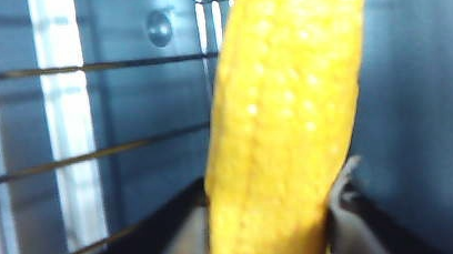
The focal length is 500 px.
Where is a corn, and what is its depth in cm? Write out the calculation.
Position in the image: (292, 108)
Opposite edges: (211, 132), (349, 148)
Span in pixels = sqrt((349 - 211)**2 + (148 - 132)**2) = 139 px
Real span ~ 3.3 cm
Distance from the camera = focal length * real span / span in pixels = 500 * 3.3 / 139 = 11.9 cm
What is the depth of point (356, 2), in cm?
11.2
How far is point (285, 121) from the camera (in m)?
0.109
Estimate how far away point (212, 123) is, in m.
0.117
